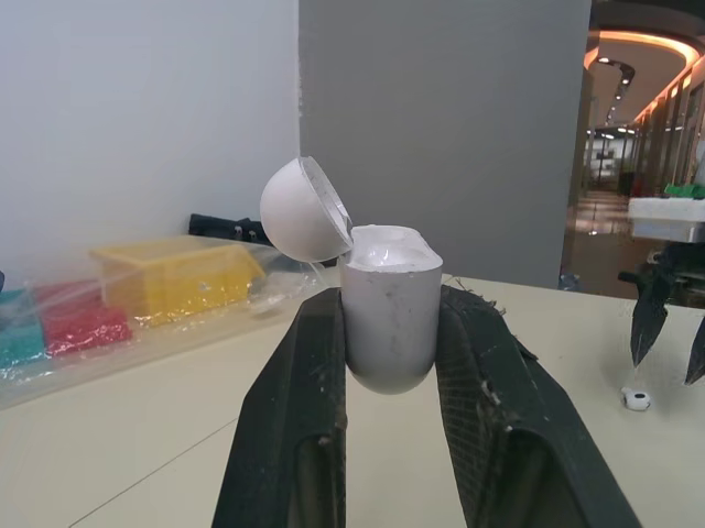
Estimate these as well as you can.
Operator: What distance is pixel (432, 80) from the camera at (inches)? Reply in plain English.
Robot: Around 33.2 inches.
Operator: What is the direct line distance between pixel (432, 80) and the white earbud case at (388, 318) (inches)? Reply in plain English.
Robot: About 34.0 inches.
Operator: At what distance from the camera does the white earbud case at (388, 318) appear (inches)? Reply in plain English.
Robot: 3.2 inches from the camera.
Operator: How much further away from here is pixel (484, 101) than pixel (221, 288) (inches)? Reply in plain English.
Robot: Looks like 13.1 inches.
